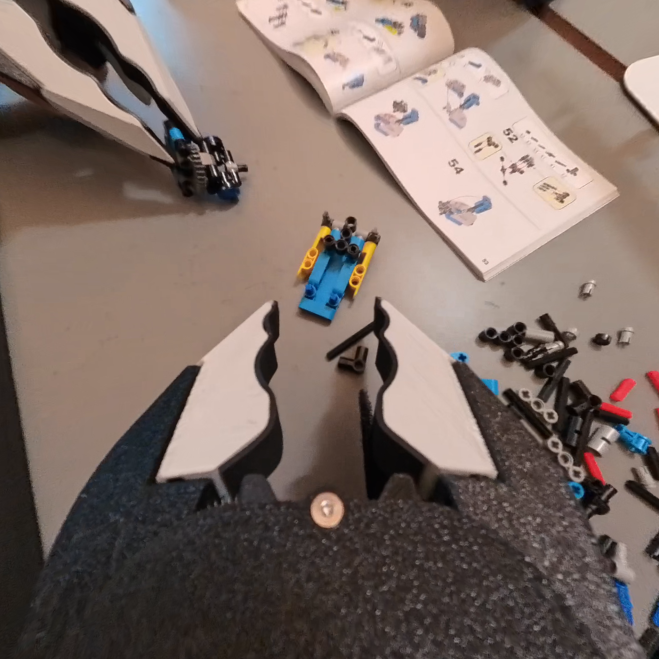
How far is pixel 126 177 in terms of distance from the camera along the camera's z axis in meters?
0.221

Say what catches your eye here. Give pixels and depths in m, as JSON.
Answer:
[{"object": "black connector", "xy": [352, 360], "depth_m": 0.167}, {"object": "gear assembly", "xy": [208, 170], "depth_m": 0.190}]

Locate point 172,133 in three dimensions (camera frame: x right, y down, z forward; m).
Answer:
(-0.097, -0.122, 0.174)

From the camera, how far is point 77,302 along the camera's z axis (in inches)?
7.42

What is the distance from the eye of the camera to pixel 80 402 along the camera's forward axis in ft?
0.551

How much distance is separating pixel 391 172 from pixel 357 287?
10.1 centimetres

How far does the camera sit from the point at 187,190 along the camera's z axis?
20.1cm

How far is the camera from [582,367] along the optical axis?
0.544 ft

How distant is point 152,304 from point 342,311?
12.6cm

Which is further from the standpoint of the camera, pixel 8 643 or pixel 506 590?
pixel 8 643

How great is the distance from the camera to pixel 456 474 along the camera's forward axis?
61mm

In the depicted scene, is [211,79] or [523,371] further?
[211,79]

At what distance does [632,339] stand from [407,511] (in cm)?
20.9

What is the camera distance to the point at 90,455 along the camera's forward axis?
15.9 centimetres

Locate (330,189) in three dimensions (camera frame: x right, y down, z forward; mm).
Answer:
(1, -106, 212)

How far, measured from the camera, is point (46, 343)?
0.180 m

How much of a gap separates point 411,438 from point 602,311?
190 mm

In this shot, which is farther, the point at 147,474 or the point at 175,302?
the point at 175,302
